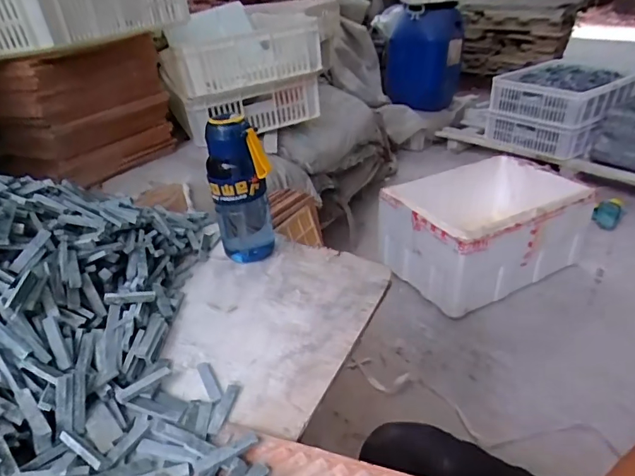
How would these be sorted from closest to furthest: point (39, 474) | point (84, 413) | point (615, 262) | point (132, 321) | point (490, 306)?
point (39, 474) < point (84, 413) < point (132, 321) < point (490, 306) < point (615, 262)

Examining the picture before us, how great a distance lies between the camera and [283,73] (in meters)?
1.284

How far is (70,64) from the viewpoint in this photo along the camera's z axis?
90.1cm

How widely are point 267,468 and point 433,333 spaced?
2.847 feet

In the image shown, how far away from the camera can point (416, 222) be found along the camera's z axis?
4.158 feet

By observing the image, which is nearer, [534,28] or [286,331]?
[286,331]

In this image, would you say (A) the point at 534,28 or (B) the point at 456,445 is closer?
(B) the point at 456,445

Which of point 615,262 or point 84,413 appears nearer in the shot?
point 84,413

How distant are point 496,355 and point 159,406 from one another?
35.85 inches

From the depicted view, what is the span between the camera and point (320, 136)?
61.71 inches

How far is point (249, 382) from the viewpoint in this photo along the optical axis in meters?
0.527

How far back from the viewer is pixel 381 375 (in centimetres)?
110.1

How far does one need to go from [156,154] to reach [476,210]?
0.969 meters

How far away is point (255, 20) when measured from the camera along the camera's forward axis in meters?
1.536

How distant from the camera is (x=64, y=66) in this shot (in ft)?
2.930

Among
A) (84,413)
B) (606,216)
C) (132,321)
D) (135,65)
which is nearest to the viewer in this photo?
(84,413)

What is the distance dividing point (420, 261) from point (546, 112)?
893 millimetres

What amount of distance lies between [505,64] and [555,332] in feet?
6.101

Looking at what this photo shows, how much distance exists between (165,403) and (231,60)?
3.093ft

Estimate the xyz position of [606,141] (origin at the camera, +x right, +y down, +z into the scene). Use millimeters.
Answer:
(1103, -367, 1764)

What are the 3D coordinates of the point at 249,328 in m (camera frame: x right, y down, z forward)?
(-0.088, 0.117, 0.597)

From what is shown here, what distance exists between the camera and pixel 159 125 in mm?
1145

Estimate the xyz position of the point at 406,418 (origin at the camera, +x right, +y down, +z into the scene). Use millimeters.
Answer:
(188, 382, 980)
